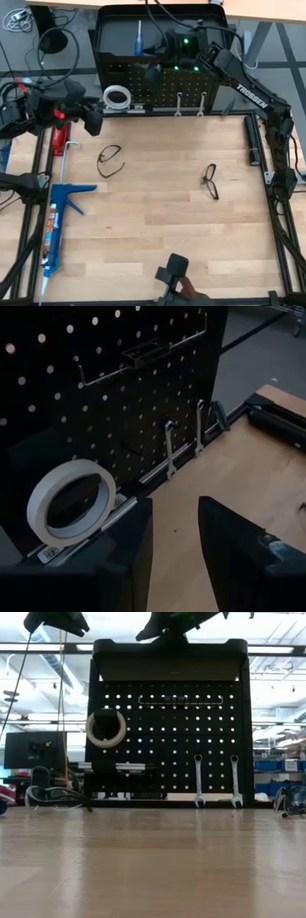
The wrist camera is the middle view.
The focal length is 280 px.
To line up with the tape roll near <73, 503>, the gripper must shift left.
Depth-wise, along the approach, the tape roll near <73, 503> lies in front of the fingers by 16.9 cm.
